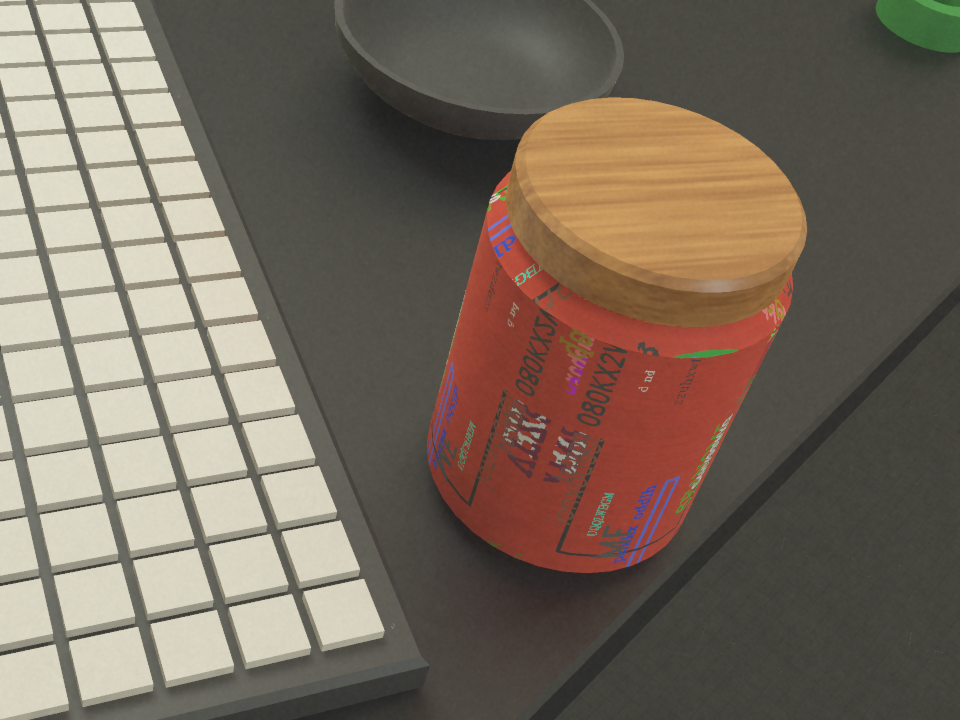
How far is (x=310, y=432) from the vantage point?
1.256 ft

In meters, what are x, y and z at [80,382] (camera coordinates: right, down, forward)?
(-0.110, 0.006, 0.378)

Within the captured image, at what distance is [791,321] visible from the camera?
48.2 cm

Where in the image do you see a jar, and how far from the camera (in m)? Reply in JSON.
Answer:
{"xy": [610, 330], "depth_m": 0.317}

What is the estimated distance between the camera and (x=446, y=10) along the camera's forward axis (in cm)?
56.1

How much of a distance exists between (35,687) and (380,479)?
118 mm

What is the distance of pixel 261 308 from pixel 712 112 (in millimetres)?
240

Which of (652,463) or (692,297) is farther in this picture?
(652,463)

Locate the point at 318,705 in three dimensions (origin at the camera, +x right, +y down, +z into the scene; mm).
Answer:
(-39, 84, 333)

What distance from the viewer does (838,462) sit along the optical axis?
1773mm

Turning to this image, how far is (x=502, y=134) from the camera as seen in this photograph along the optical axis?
49.4 centimetres

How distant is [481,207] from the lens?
492 millimetres

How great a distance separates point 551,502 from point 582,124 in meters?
0.097

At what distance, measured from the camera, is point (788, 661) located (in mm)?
1534

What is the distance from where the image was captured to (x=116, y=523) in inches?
13.71

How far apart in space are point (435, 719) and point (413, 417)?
10.1 centimetres

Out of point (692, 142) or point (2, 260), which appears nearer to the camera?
point (692, 142)
